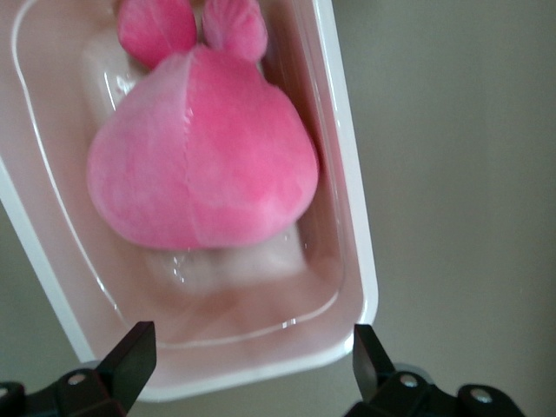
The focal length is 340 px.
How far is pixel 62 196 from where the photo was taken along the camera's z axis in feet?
0.84

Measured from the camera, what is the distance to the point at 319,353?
0.26m

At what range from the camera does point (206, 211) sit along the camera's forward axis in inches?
9.23

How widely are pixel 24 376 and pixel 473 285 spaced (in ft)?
1.90

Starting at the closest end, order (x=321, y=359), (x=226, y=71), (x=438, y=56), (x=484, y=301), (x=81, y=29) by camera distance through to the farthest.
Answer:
1. (x=226, y=71)
2. (x=321, y=359)
3. (x=81, y=29)
4. (x=438, y=56)
5. (x=484, y=301)

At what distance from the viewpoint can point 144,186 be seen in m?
0.23

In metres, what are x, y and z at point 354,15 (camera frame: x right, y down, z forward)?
(0.073, -0.194, 0.331)

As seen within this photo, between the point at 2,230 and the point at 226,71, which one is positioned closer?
the point at 226,71

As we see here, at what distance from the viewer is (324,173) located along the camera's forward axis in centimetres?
28.6

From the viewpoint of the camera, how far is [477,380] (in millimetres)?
469

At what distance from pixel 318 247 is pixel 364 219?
0.433ft

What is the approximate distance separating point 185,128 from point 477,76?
318mm

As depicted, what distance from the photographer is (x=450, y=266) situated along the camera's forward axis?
0.42 meters

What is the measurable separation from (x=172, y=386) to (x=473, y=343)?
39.7 centimetres

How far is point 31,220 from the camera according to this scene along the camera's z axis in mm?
225

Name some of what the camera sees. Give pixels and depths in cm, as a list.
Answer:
- box [348, 216]: 25.0 cm
- toy [200, 156]: 22.2 cm

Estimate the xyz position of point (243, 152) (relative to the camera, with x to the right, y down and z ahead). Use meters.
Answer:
(-0.025, -0.039, 0.229)

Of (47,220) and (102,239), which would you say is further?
(102,239)
